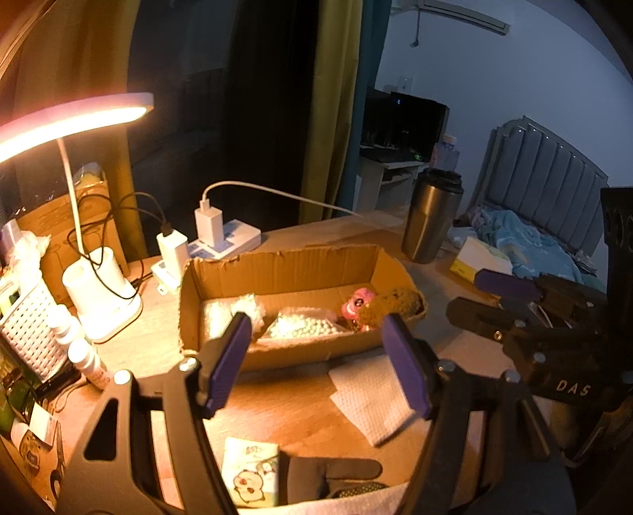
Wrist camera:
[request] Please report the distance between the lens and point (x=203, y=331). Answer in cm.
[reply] 25.9 cm
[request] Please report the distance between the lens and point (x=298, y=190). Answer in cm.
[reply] 98.6 cm
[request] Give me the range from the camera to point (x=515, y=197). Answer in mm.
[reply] 1453 mm
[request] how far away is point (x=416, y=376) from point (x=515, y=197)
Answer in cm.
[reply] 219.5 cm
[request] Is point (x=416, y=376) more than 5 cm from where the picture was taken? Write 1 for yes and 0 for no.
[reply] 1
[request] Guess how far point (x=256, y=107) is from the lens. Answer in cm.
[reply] 75.7 cm
